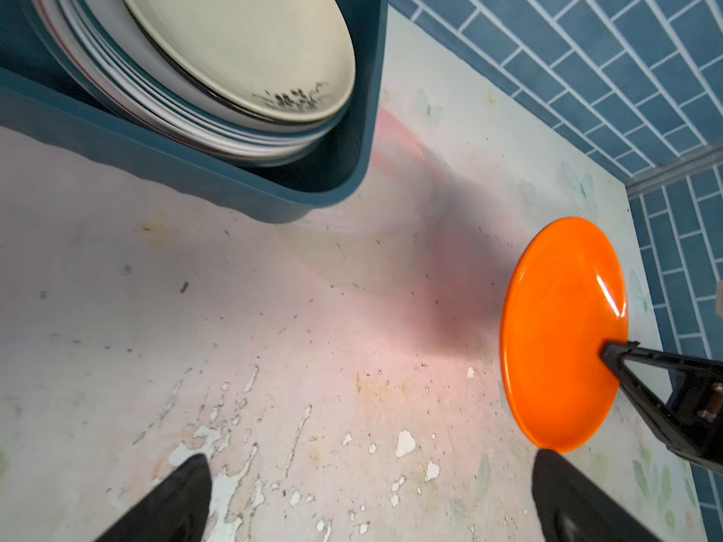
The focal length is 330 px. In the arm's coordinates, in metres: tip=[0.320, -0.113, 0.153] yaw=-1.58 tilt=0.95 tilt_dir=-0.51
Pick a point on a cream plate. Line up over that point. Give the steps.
Cream plate: pixel (239, 31)
Going straight down, the gripper lands at: (239, 430)
Gap right in the image ~ -0.040 m
Gap up in the image ~ 0.240 m
Image right, in the arm's axes = (cos(yaw), sin(yaw)) = (cos(-1.58), sin(-1.58)) = (-0.009, -1.000)
Image up, in the arm's axes = (-sin(yaw), cos(yaw)) = (1.000, -0.009)
Move = gap right * image right + gap up * image up = -0.040 * (-0.009, -1.000) + 0.240 * (1.000, -0.009) = (0.240, 0.038) m
Target = tip + move = (0.320, -0.113) + (0.240, 0.038) = (0.560, -0.075) m
Length of the move = sqrt(0.240**2 + 0.038**2) = 0.243 m
Lined up already (within 0.02 m)? 0.243 >= 0.02, so no
